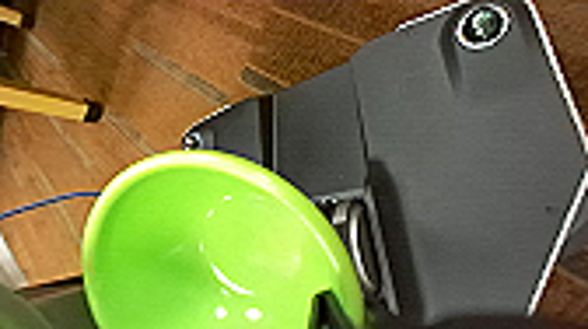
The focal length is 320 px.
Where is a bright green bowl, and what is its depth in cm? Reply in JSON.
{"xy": [215, 253], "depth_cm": 17.0}
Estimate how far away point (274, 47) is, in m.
0.906
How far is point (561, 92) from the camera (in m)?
0.349
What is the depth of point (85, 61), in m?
1.471
